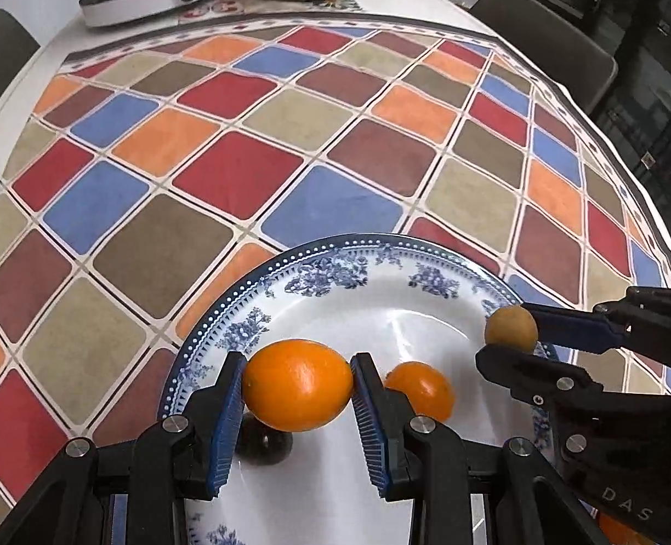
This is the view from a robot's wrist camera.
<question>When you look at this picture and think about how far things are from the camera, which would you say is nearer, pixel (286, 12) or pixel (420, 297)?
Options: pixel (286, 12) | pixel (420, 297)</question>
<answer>pixel (420, 297)</answer>
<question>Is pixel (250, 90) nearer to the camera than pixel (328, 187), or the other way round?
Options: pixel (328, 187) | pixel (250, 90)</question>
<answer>pixel (328, 187)</answer>
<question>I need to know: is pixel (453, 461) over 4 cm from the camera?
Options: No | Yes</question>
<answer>Yes</answer>
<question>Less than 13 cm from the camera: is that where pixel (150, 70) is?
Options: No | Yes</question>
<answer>No</answer>
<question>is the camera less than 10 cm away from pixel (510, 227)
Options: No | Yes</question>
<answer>No</answer>
